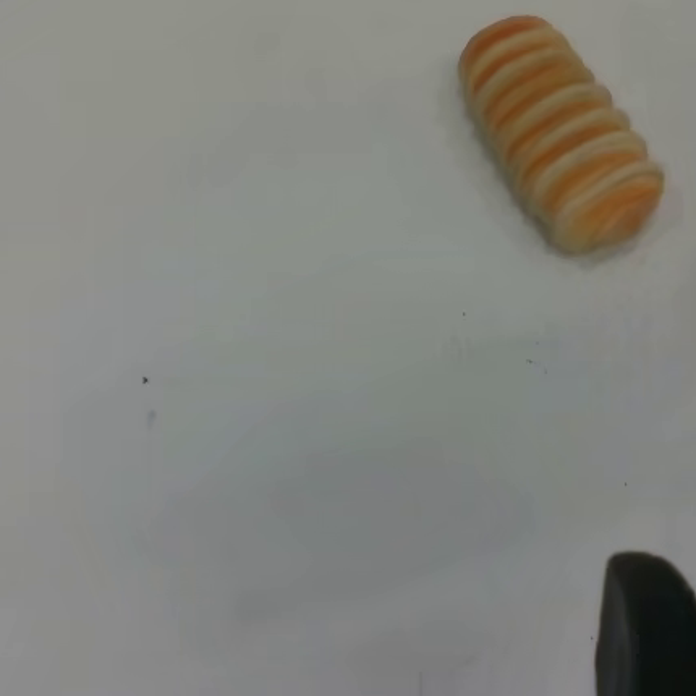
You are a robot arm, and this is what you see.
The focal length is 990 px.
Operator: What's the grasp width for the bread? (Unit: cm) No need to be exact.
Robot: 6
